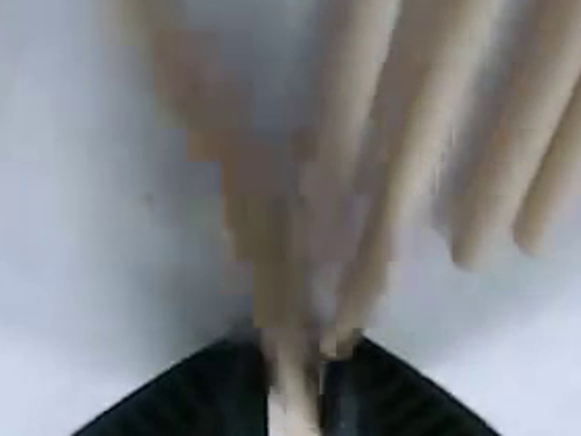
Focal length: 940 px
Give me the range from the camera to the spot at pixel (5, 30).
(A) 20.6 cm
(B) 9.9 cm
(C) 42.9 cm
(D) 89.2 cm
B
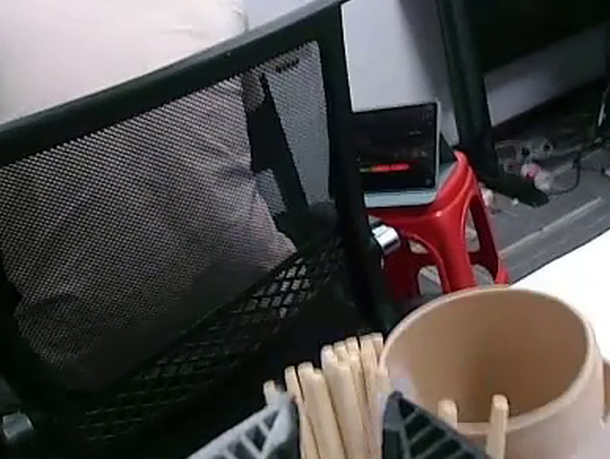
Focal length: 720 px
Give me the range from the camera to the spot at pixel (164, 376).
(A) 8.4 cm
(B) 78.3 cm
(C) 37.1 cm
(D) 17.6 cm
B
